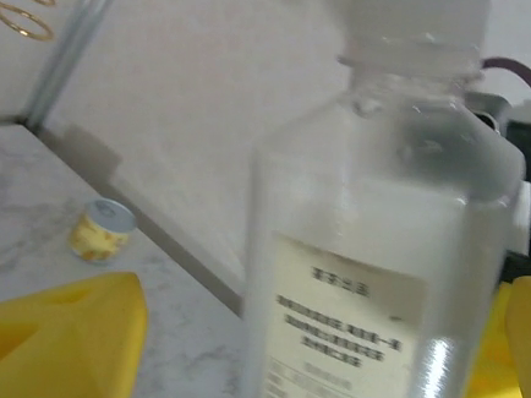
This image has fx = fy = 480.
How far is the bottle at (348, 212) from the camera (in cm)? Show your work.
Physical span: about 5.1 cm
Opposite edges: (251, 206), (509, 224)
Apparent span = sqrt((509 - 251)^2 + (224 - 206)^2) = 259 px
Depth = focal length * physical span / apparent span = 480 * 5.1 / 259 = 9.5 cm
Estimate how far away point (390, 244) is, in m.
0.09
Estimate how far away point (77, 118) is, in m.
0.88
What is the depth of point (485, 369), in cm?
13.8
